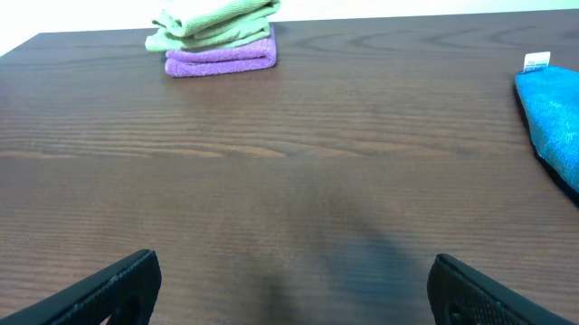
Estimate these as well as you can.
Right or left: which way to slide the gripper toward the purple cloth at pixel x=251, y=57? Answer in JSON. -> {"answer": "left"}
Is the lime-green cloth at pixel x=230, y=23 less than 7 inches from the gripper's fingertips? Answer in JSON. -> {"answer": false}
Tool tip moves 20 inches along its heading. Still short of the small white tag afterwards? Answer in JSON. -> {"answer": false}
